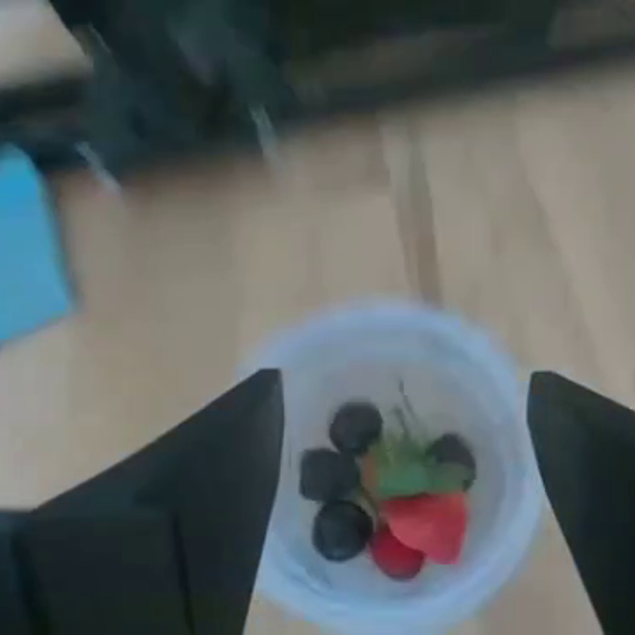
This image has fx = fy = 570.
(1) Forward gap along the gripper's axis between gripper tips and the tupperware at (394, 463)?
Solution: 0.108 m
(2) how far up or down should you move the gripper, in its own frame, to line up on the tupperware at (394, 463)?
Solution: down 0.087 m
